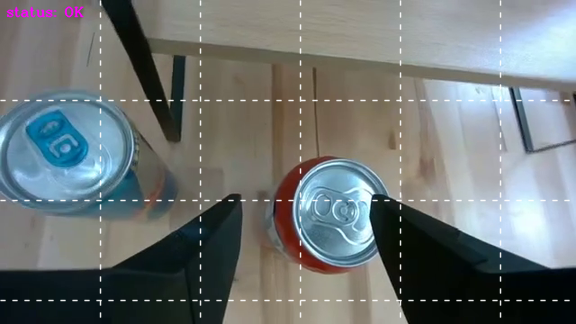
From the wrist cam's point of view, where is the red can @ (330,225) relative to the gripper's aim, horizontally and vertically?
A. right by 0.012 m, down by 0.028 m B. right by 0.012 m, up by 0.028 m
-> A
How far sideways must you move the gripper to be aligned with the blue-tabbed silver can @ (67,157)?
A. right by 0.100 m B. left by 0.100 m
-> B
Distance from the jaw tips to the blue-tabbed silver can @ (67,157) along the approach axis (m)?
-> 0.015 m.
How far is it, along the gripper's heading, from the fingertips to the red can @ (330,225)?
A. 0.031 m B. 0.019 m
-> A
